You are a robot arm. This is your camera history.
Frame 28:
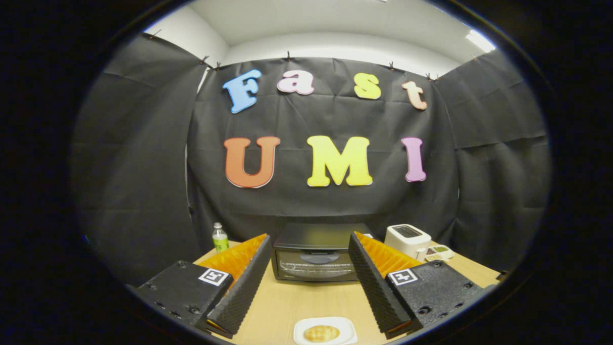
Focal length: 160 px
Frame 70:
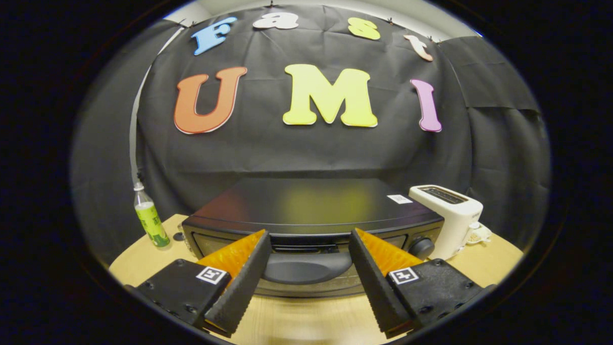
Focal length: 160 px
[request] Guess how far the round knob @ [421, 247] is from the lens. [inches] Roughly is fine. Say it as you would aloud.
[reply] five inches
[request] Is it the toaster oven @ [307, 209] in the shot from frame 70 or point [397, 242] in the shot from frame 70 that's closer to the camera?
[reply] point [397, 242] in the shot from frame 70
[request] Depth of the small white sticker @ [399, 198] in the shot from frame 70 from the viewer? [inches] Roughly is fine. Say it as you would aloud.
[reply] eight inches
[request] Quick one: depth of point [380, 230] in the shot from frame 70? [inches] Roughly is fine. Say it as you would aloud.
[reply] five inches
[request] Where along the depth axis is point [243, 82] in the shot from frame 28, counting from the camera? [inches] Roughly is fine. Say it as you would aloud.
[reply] thirty-three inches
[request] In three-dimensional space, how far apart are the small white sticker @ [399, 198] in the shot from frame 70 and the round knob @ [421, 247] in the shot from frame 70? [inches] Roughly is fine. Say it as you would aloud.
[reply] four inches
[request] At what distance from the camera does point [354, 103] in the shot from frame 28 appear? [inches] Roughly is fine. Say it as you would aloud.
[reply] thirty-four inches
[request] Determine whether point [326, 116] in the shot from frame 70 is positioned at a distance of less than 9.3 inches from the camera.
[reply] no
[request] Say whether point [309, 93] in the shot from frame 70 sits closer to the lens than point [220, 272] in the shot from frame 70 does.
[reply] no
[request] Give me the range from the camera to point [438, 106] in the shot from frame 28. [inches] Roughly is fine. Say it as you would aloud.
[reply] thirty-three inches
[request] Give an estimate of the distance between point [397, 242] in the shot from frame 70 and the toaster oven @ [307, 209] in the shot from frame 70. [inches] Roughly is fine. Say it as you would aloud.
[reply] five inches
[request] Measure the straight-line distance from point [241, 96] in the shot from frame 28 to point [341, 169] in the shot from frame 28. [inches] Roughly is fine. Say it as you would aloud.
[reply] thirty inches
